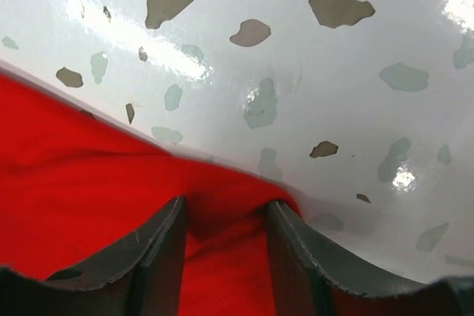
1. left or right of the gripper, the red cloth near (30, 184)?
I'd say left.
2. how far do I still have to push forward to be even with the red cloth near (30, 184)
Roughly 2.8cm ahead of the tips.
